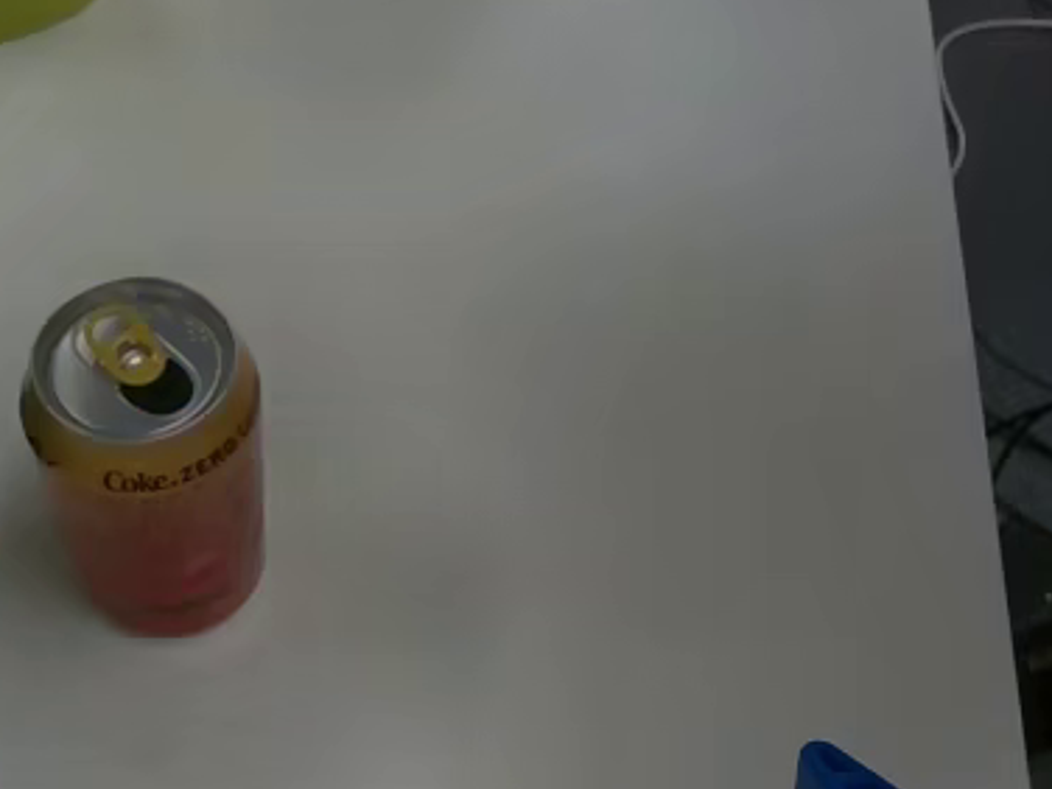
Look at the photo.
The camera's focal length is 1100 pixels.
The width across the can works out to 6.2 centimeters.
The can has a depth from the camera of 28.5 centimeters.
